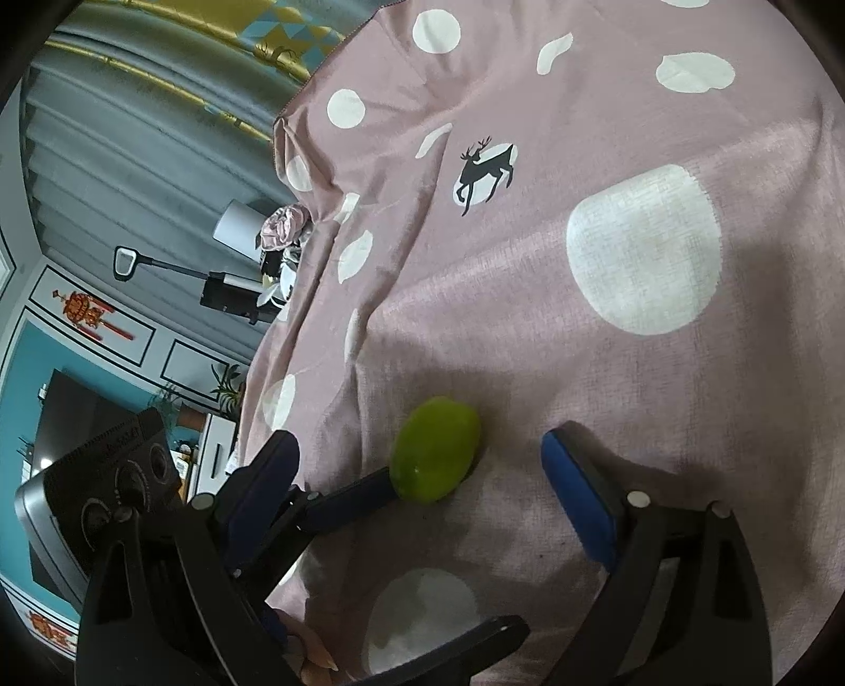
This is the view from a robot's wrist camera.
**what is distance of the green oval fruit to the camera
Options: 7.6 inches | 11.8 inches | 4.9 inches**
4.9 inches

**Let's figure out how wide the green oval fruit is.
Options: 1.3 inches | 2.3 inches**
1.3 inches

